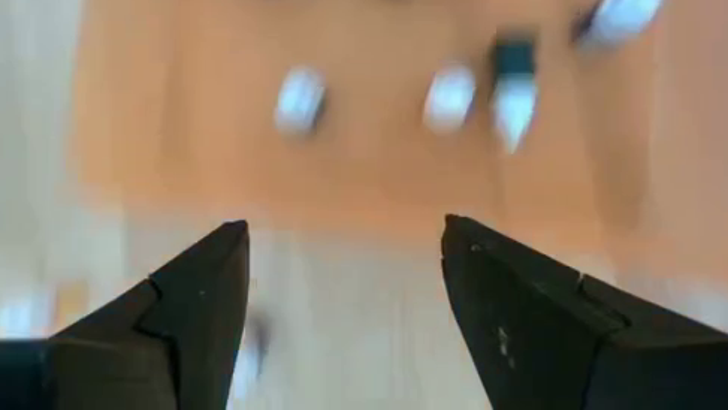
Looking from the camera, where would a wedge on the small whitish bottle @ (616, 20) stop it from drifting sideways into the tiny white-capped bottle @ (450, 95), right or left?
a) left
b) right
a
If the gripper moved sideways into the small whitish bottle @ (616, 20), which side of the gripper, right or left, would lead into the contact, as the camera sees it?
a) left
b) right
b
